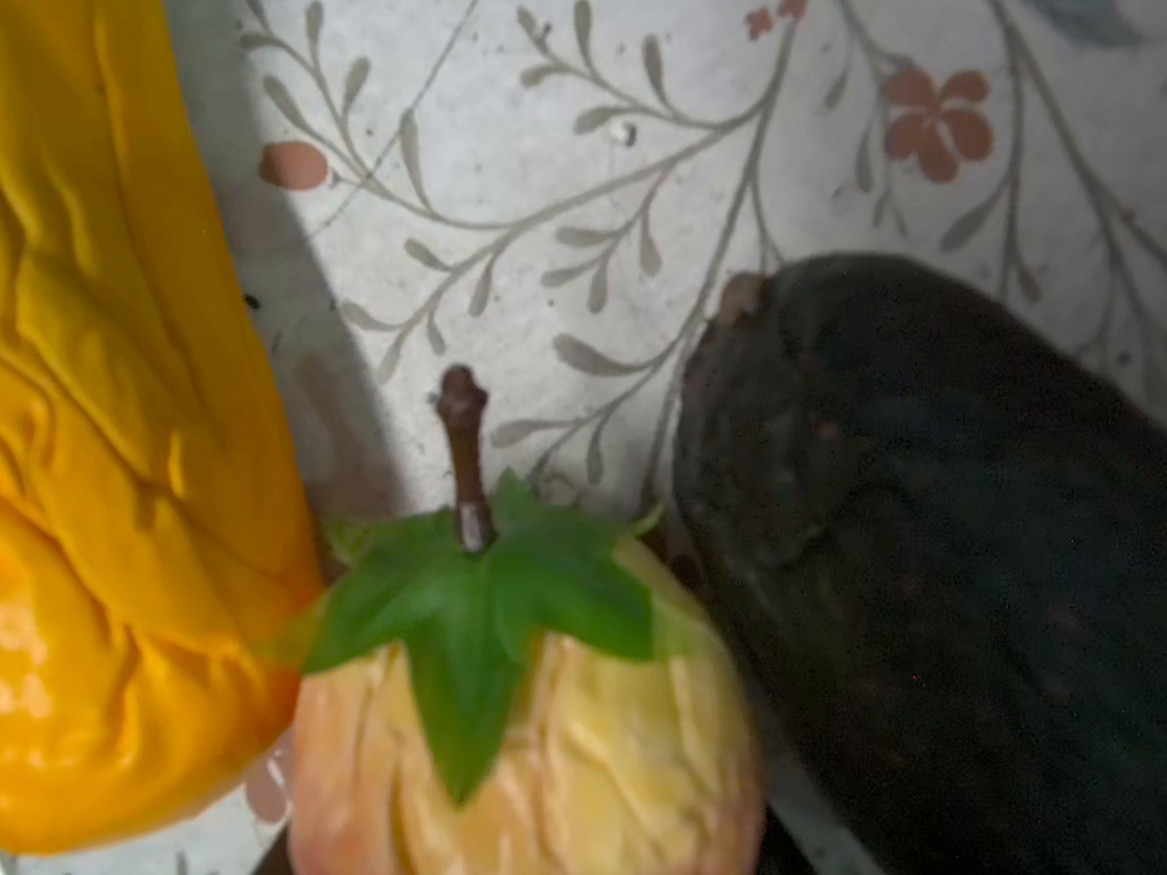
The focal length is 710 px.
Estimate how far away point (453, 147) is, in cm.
10.4
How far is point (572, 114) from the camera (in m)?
0.10
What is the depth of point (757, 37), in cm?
9.9
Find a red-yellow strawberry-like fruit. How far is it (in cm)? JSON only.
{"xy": [523, 744], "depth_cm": 6.0}
